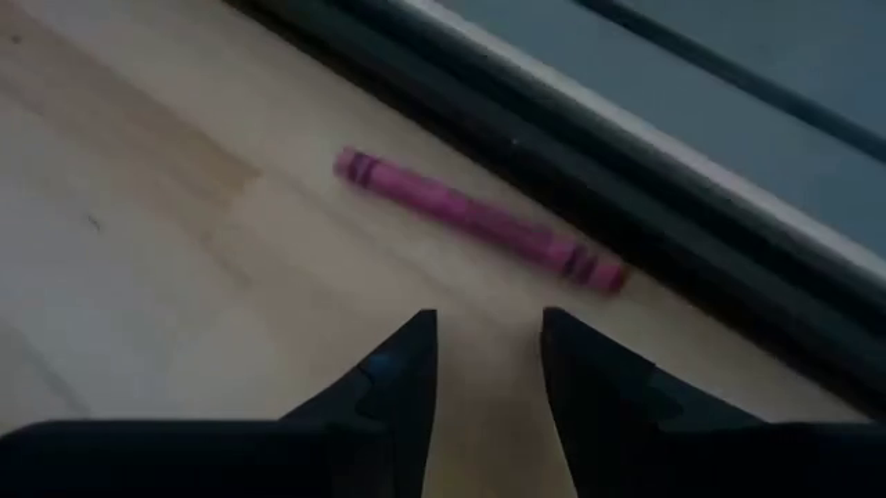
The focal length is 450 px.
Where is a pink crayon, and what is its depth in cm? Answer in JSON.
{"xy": [479, 220], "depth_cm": 12.4}
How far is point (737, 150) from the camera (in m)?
0.137
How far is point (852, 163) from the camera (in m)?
0.137
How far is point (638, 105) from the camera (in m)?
0.142
